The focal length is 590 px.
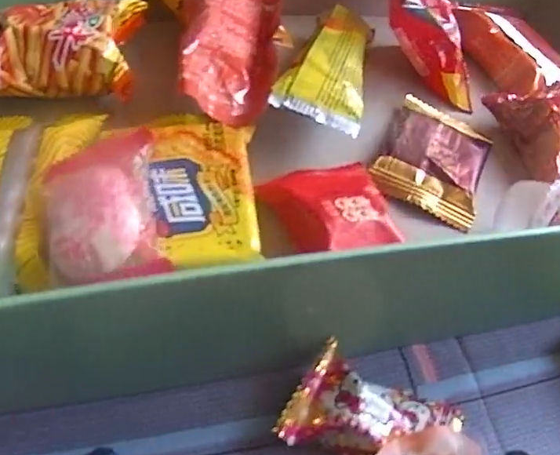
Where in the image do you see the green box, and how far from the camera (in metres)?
[144, 349], 0.158 metres

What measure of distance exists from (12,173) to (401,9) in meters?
0.194

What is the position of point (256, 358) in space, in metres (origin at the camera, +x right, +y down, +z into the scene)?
(-0.008, 0.041, 0.178)

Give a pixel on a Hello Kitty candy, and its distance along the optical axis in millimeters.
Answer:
[355,413], 169 millimeters

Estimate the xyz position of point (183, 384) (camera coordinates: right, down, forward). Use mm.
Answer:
(-31, 50, 180)

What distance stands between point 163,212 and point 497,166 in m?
0.163

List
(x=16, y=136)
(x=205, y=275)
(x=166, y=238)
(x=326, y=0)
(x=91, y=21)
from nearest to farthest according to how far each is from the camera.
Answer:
(x=205, y=275)
(x=166, y=238)
(x=16, y=136)
(x=91, y=21)
(x=326, y=0)

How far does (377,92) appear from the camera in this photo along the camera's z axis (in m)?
0.297

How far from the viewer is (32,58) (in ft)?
0.783

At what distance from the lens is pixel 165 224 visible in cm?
19.5

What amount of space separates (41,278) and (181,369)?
56 millimetres

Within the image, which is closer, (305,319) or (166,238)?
(305,319)

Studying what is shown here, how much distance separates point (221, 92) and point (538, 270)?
0.144m

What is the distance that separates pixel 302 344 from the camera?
0.584 ft

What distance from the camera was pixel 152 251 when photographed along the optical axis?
17.6cm

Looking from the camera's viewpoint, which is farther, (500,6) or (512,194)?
(500,6)

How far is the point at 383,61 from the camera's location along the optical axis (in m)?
0.318

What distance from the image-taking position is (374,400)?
172 millimetres

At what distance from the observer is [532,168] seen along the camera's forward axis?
0.869 feet
